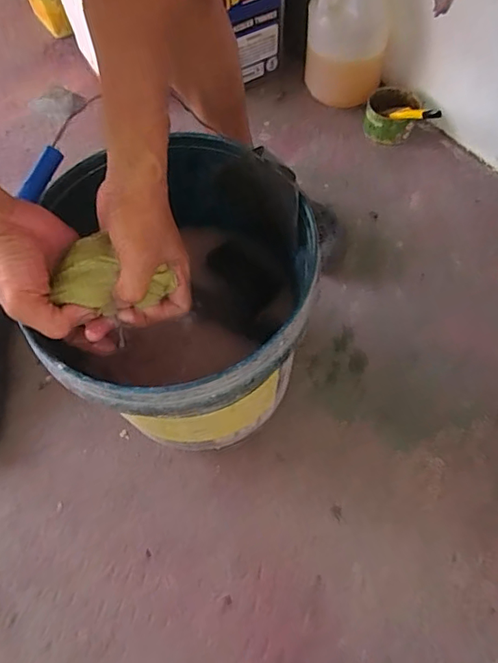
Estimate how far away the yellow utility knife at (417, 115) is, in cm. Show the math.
Edges: (386, 114), (441, 114)
Physical span across the view: about 10.3 cm
Apparent span = 441 - 386 = 55 px
Focal length: about 500 px
Distance from the camera = focal length * physical span / apparent span = 500 * 10.3 / 55 = 93.6 cm
